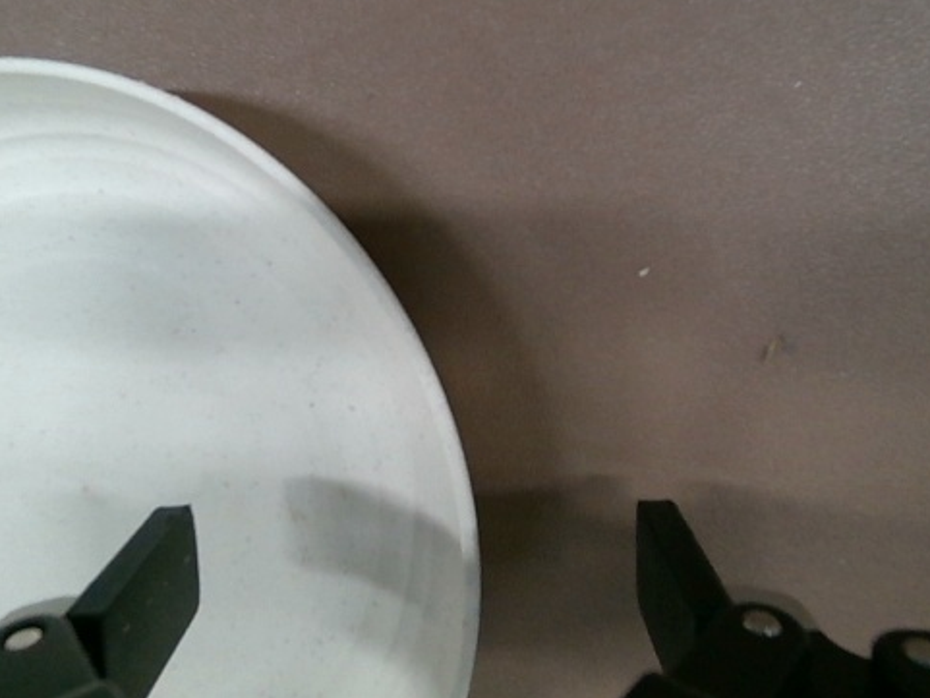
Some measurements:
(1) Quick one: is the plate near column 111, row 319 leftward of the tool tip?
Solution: yes
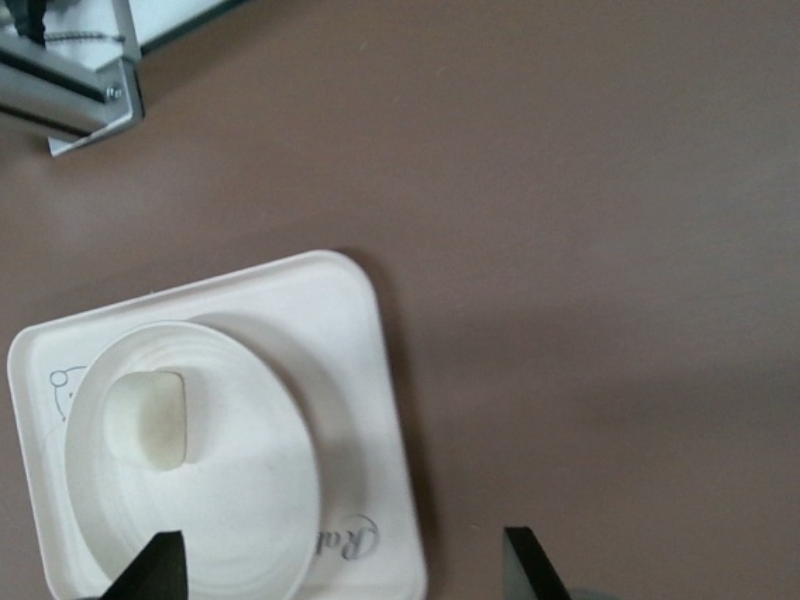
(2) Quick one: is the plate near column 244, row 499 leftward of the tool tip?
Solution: yes
